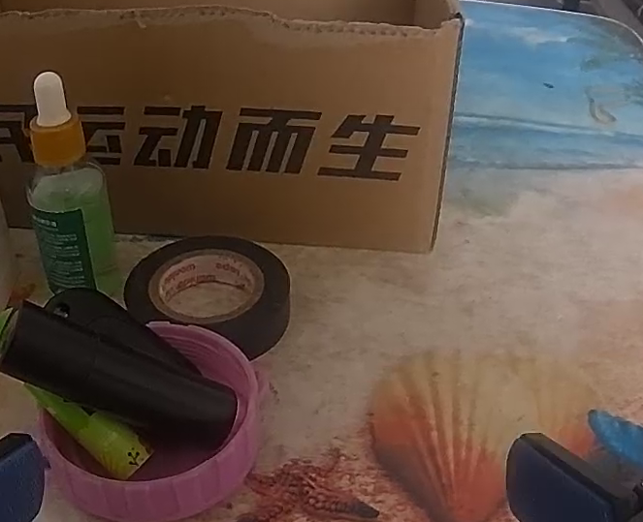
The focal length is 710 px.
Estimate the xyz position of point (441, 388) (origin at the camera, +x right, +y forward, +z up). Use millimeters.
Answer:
(44, 259, -46)

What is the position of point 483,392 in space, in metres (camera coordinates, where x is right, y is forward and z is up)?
(0.059, 0.258, -0.048)

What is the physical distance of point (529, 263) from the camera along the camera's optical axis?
321 millimetres

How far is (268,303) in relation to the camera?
0.895 ft

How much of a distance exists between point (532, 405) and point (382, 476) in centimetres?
6.5

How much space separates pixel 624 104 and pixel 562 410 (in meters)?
0.296

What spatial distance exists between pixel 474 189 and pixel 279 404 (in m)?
0.174

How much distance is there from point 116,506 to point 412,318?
5.59 inches

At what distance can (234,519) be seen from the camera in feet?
0.699

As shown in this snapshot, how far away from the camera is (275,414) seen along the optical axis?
248 millimetres

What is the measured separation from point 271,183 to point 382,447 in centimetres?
12.3

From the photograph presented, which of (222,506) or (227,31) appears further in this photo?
(227,31)

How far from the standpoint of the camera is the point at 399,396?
10.10 inches

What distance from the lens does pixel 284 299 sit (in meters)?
0.276

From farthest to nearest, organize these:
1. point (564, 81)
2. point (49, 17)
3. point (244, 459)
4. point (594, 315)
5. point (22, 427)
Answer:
1. point (564, 81)
2. point (594, 315)
3. point (49, 17)
4. point (22, 427)
5. point (244, 459)

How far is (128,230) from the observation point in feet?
1.071

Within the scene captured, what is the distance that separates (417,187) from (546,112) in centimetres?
19.3

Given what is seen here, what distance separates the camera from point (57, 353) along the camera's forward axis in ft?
0.634

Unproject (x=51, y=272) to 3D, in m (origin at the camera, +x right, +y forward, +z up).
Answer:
(-0.108, 0.279, -0.005)

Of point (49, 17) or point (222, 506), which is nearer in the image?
point (222, 506)

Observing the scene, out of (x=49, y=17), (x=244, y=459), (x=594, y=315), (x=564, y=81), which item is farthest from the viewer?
(x=564, y=81)

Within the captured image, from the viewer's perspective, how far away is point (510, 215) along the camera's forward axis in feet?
1.151

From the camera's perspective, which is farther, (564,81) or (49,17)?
(564,81)
